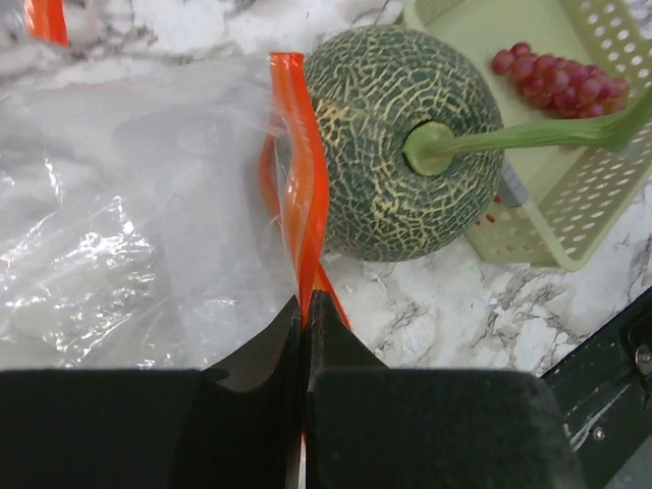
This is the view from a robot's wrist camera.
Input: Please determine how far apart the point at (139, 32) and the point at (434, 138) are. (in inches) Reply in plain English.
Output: The distance separating the point at (139, 32) and the point at (434, 138) is roughly 8 inches.
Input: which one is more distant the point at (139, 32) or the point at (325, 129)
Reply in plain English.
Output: Between the point at (139, 32) and the point at (325, 129), the greater distance from the camera belongs to the point at (139, 32).
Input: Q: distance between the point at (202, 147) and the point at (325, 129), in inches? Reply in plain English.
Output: distance from the point at (202, 147) to the point at (325, 129) is roughly 5 inches
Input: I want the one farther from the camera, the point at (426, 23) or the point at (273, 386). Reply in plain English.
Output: Looking at the point at (426, 23) and the point at (273, 386), the one further back is the point at (426, 23).
